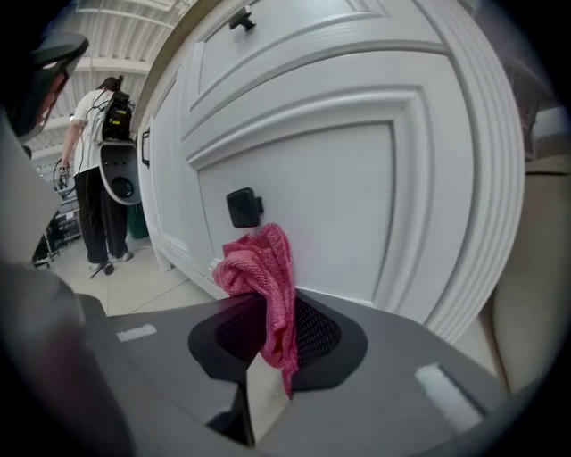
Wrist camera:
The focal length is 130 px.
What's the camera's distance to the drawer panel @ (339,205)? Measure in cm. 8.5
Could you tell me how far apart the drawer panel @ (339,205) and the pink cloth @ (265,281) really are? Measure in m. 0.070
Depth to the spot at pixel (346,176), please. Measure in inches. 3.1
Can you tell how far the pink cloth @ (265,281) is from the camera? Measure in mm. 84
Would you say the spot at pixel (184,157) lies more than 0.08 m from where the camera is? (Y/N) Y
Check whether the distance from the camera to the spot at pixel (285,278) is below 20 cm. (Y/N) Y
